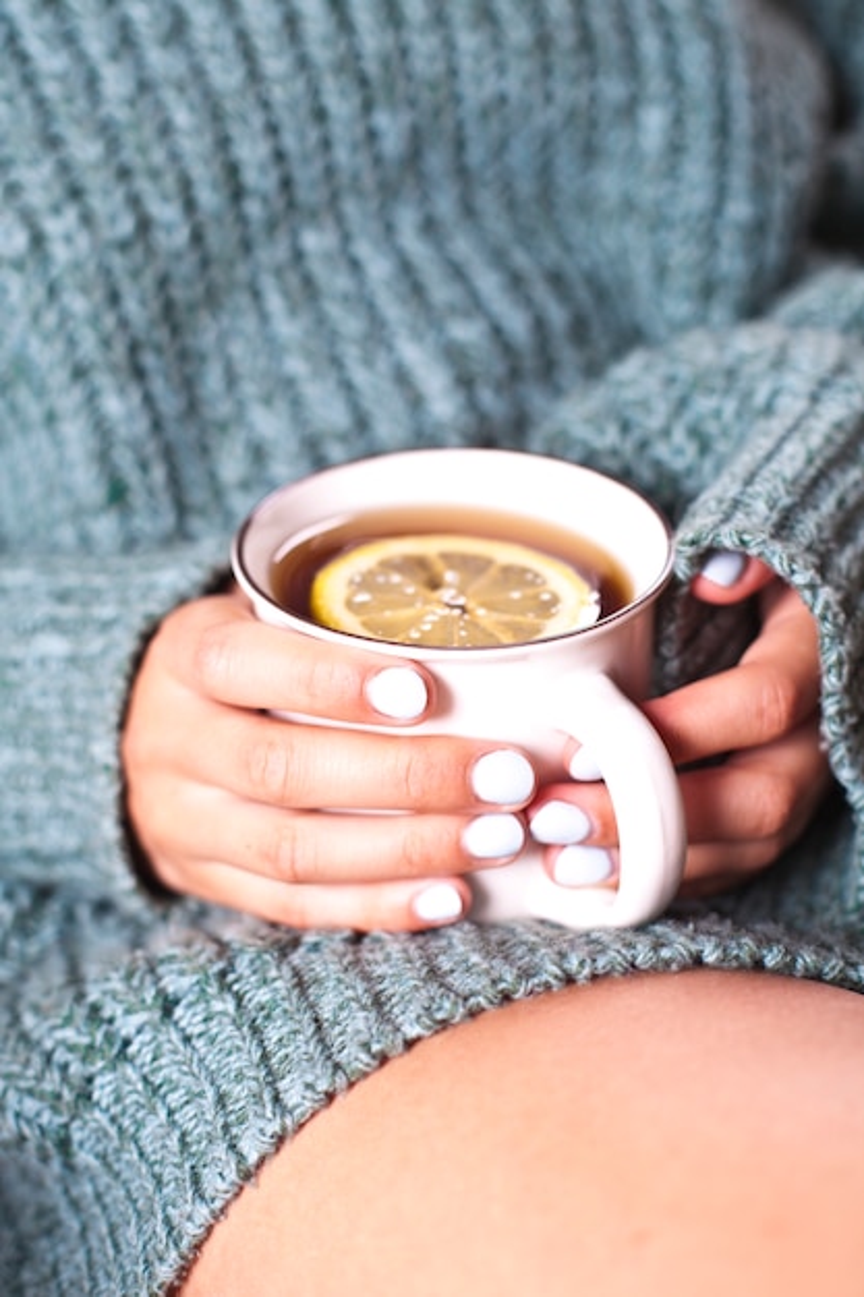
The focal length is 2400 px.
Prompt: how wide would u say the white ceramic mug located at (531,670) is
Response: roughly 8.0 centimeters

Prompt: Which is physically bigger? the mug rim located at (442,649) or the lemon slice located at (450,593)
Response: the mug rim

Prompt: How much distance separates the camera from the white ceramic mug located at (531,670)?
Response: roughly 45.9 centimeters

